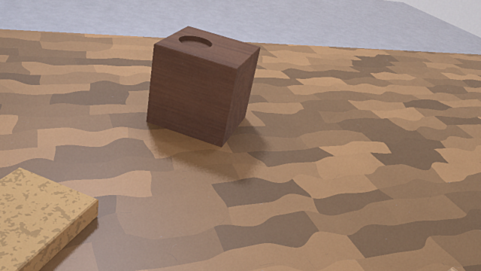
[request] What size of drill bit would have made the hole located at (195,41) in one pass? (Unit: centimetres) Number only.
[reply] 3
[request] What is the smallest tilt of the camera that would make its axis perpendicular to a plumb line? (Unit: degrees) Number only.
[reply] 29
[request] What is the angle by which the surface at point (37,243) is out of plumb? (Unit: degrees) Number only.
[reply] 90
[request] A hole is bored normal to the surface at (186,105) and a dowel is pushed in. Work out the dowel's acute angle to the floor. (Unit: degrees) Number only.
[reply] 0
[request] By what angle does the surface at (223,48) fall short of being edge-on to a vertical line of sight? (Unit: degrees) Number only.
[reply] 90
